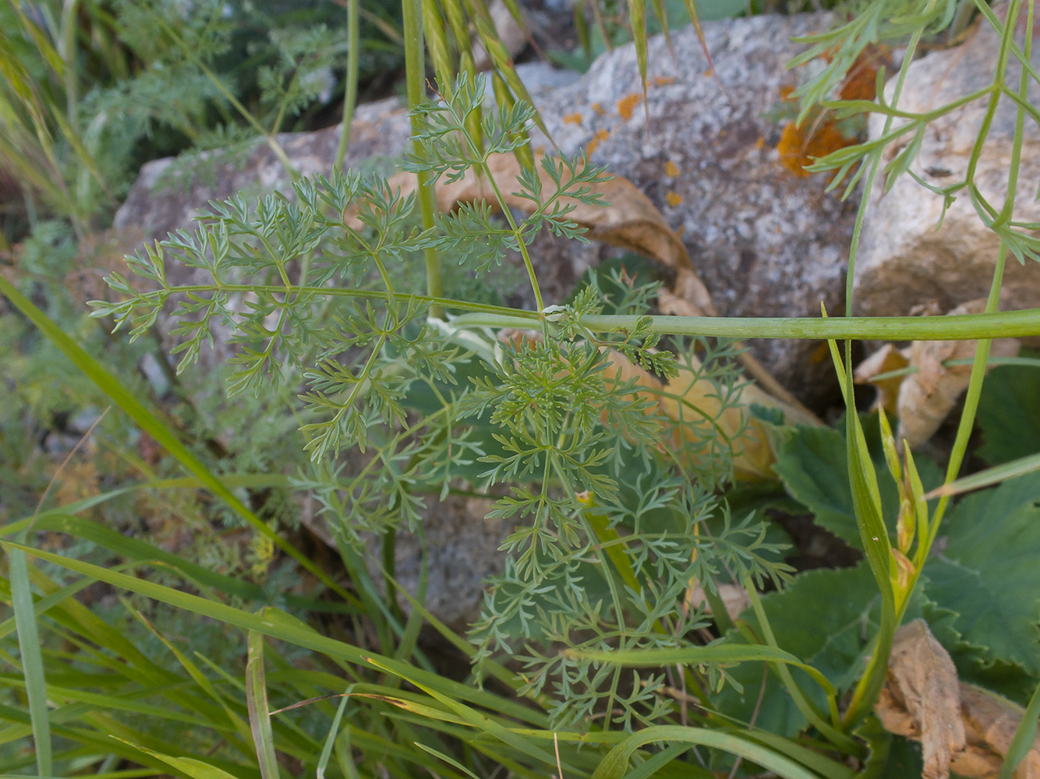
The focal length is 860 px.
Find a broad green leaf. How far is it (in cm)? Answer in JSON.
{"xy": [829, 480], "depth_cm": 28.9}
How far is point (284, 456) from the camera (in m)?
0.334
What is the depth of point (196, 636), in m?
0.305
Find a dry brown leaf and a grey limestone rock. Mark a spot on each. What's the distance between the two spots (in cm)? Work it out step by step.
Dry brown leaf: at (622, 233), depth ≈ 31.4 cm
Grey limestone rock: at (663, 156), depth ≈ 35.4 cm
Offset in the image plane ≈ 4.4 cm
Depth offset = 35.4 − 31.4 = 4.0 cm
Total distance = √(offset in the image plane² + depth offset²) = √(4.4² + 4.0²) = 5.9 cm
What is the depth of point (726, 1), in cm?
40.1
